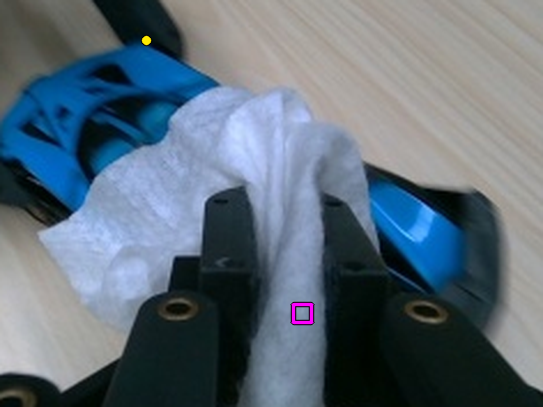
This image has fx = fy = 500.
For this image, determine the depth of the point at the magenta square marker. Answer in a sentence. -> Seen from the camera, the point at the magenta square marker lies at a depth of 7.9 centimetres.
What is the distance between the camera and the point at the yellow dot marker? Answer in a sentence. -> The point at the yellow dot marker sits 16.3 centimetres from the camera.
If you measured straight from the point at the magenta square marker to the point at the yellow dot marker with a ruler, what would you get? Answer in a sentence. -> The straight-line distance between the point at the magenta square marker and the point at the yellow dot marker is 12.0 centimetres.
